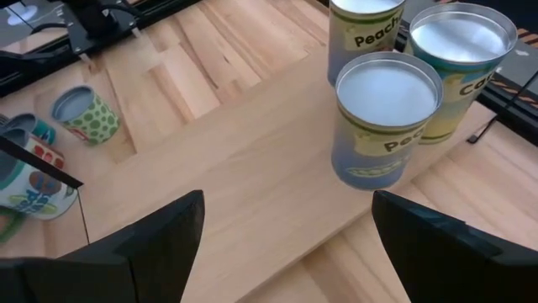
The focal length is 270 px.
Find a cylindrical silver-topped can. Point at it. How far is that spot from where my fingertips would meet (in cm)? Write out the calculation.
Where the fingertips would meet: at (292, 199), depth: about 10.9 cm
Cylindrical silver-topped can: at (365, 19), depth: about 23.0 cm
Ahead = object depth - fingertip depth = 23.0 - 10.9 = 12.1 cm
Right of the fingertips: about 7.4 cm
Down from the fingertips: about -13.1 cm
Straight-line distance = sqrt(ahead^2 + right^2 + down^2) = sqrt(12.1^2 + 7.4^2 + (-13.1)^2) = 19.3 cm
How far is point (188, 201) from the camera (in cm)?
9.3
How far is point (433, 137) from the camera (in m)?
0.25
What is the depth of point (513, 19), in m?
1.55
